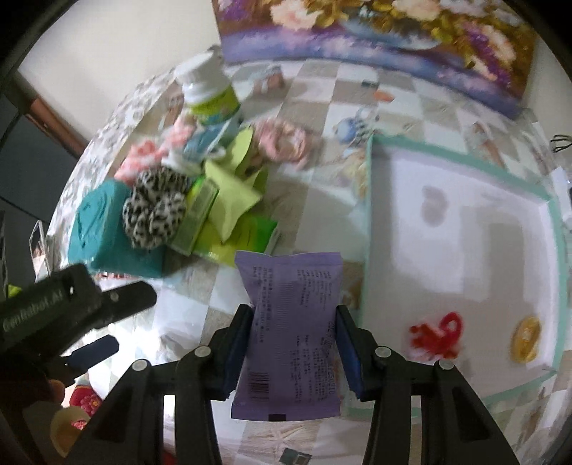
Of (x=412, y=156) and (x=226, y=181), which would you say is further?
(x=412, y=156)

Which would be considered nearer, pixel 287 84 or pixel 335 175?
pixel 335 175

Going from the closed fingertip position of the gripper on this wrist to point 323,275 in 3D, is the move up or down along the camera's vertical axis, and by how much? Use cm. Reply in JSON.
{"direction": "up", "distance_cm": 2.4}

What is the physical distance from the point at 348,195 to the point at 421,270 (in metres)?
0.09

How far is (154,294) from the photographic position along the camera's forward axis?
4.63 inches

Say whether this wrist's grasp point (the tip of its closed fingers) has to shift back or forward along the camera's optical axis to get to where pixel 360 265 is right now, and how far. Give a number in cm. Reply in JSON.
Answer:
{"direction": "forward", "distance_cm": 4.3}

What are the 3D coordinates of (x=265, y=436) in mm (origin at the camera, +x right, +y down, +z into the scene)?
(-21, 158, 139)

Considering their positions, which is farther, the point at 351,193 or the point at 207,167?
the point at 351,193

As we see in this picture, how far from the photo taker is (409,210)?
17.5 cm

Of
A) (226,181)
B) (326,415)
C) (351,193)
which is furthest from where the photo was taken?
(351,193)

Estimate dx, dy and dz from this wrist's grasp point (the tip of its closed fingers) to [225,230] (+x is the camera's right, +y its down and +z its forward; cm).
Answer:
(-4.8, -5.2, 2.5)

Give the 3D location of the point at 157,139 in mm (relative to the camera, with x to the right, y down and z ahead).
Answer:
(-203, -172, 260)

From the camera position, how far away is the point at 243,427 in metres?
0.14

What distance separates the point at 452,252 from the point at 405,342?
90 mm

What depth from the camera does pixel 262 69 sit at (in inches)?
11.03

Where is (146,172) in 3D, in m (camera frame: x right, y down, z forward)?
(-0.123, -0.068, 0.151)

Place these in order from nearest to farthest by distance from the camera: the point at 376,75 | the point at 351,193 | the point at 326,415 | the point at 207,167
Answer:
the point at 326,415
the point at 207,167
the point at 351,193
the point at 376,75

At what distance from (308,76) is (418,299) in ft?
1.09

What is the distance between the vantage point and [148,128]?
10.29 inches

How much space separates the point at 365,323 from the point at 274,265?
0.301ft

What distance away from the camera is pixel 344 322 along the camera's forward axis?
0.10 meters

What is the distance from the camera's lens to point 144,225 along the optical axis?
0.13 metres

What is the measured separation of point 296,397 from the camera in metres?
0.09

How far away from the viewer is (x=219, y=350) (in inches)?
3.13

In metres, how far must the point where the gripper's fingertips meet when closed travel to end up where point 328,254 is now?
0.04

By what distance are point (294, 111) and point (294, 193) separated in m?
0.12

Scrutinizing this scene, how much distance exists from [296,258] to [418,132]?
22.1 cm
